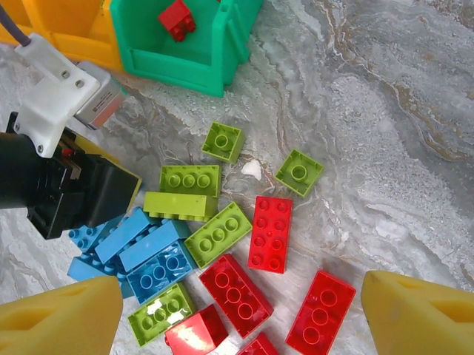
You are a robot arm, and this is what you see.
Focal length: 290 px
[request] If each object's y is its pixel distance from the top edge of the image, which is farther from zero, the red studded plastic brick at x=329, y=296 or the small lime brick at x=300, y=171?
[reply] The red studded plastic brick.
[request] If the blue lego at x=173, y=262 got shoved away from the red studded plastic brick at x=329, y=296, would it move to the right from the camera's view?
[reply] No.
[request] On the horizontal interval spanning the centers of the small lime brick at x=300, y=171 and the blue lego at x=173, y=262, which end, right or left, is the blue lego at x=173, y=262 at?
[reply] Left.
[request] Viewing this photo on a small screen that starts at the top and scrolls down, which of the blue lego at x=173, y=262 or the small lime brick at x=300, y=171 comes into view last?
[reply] The blue lego.
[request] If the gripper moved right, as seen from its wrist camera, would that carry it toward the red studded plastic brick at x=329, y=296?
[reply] Yes.
